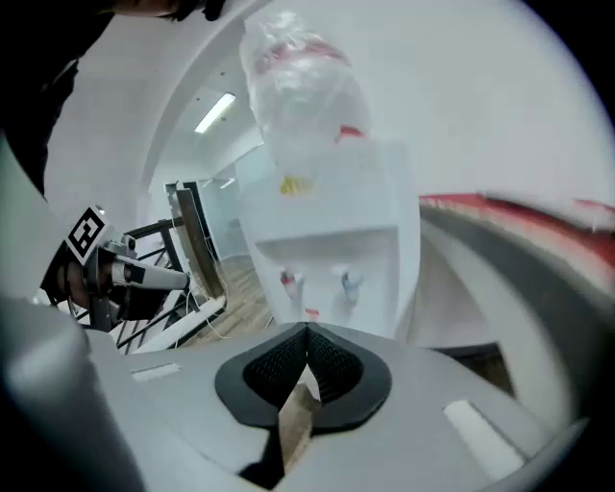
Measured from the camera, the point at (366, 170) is 0.148 m away.
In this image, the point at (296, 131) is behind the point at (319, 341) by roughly 0.123 m.
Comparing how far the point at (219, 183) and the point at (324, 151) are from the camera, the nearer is the point at (324, 151).
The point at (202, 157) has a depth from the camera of 3.014 m.
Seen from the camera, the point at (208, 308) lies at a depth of 1.298 m.
